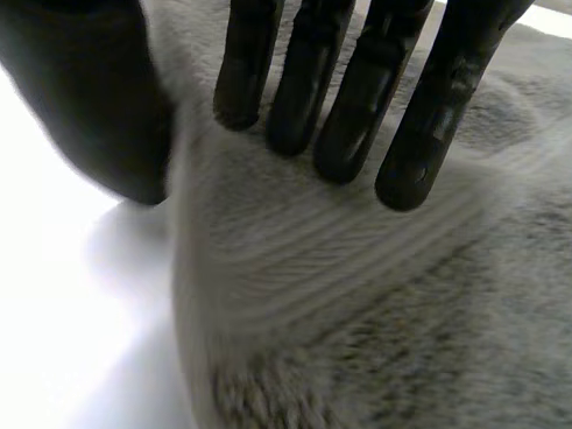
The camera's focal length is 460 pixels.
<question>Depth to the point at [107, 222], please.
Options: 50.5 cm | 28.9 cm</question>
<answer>28.9 cm</answer>
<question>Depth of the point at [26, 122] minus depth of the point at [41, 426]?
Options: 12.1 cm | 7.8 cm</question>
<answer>12.1 cm</answer>
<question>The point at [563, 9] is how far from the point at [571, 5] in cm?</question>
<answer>0.9 cm</answer>
